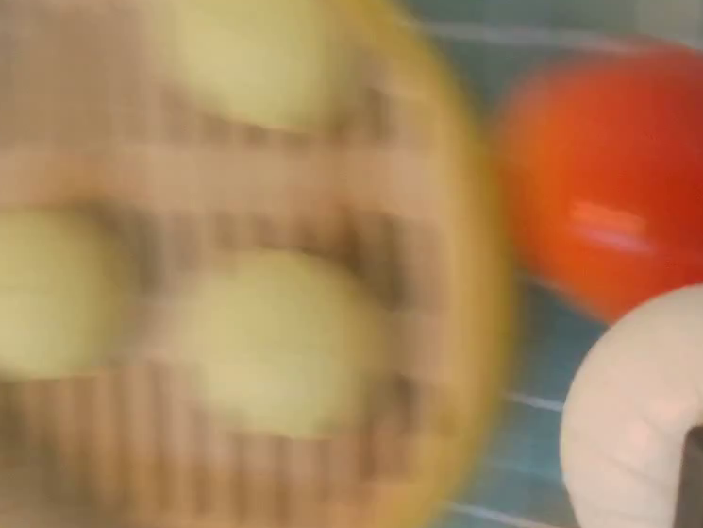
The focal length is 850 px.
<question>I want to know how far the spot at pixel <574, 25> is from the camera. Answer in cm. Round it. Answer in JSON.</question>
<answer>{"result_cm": 29}</answer>
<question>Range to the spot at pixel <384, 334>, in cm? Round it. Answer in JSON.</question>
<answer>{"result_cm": 25}</answer>
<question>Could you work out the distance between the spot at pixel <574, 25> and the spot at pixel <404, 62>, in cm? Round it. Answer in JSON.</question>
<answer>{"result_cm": 9}</answer>
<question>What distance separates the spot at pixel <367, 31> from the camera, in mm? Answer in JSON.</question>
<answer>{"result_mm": 242}</answer>
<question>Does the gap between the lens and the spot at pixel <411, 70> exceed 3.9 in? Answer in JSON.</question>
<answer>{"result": true}</answer>
